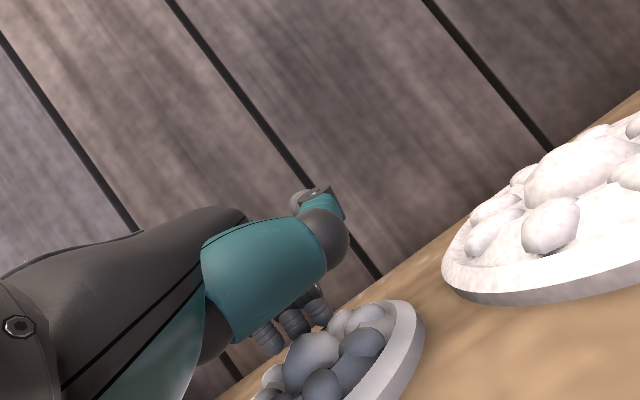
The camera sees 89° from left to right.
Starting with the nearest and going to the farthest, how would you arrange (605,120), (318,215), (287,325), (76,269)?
1. (76,269)
2. (318,215)
3. (287,325)
4. (605,120)

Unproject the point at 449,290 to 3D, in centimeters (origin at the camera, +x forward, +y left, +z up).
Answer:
(16.0, -6.4, -4.5)

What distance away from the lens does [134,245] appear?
7.6 centimetres

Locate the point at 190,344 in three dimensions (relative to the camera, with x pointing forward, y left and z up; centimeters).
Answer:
(6.9, 2.7, -3.1)

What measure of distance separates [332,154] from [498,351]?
200 mm

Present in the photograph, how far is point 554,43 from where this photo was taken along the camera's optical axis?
0.851ft

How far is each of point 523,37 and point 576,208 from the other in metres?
0.213

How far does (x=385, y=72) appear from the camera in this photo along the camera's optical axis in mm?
272

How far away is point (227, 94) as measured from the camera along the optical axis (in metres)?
0.286

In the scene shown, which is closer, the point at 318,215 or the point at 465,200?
the point at 318,215

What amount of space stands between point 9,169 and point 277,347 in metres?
0.313

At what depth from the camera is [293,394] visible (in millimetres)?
144

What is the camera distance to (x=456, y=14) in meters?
0.267

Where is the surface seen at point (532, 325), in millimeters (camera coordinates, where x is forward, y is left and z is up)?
(99, -65, -38)

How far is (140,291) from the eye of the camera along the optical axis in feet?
0.210

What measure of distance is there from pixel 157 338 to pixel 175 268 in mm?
18

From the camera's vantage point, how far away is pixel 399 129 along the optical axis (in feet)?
0.887

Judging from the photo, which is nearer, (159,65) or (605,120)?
(605,120)

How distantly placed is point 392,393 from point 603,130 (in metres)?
0.165

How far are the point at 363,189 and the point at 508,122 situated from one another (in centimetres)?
12.8

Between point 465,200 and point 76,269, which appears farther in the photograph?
point 465,200

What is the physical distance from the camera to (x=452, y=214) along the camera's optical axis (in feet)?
0.870

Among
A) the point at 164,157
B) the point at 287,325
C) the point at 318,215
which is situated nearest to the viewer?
the point at 318,215
